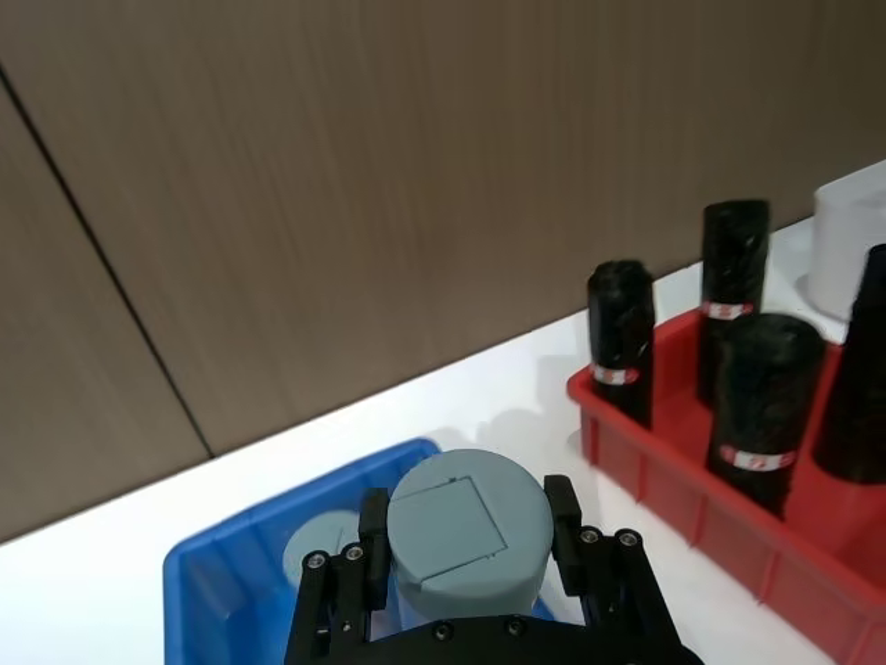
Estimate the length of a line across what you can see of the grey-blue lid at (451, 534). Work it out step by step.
True span ~ 4.8 cm
Opposite edges: (390, 538), (551, 528)
Span in pixels = sqrt((551 - 390)**2 + (538 - 528)**2) = 161 px
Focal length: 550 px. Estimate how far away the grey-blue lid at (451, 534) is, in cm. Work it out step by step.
Distance = focal length * true span / span in pixels = 550 * 4.8 / 161 = 16.4 cm
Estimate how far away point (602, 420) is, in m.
0.371
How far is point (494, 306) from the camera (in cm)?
56.4
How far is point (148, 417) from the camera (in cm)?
45.6
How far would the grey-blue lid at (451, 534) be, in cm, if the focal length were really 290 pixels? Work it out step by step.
Distance = focal length * true span / span in pixels = 290 * 4.8 / 161 = 8.6 cm
